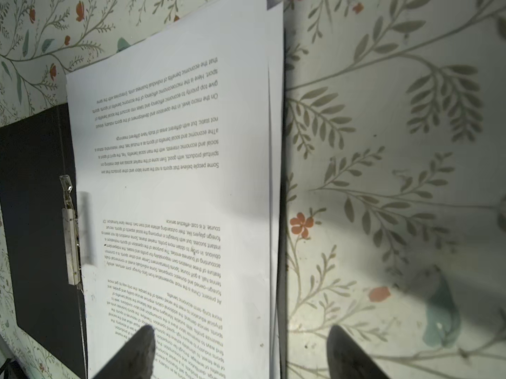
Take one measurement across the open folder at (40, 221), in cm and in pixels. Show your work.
True span ~ 30.6 cm
Edges: (28, 117), (56, 358)
Apparent span = sqrt((56 - 28)**2 + (358 - 117)**2) = 243 px
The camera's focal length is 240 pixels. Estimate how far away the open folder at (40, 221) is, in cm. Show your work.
Depth = focal length * true span / apparent span = 240 * 30.6 / 243 = 30.2 cm
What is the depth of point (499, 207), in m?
0.089
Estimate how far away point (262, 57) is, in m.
0.129
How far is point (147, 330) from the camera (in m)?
0.091
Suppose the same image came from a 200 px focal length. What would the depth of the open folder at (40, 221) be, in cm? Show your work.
Depth = focal length * true span / apparent span = 200 * 30.6 / 243 = 25.2 cm
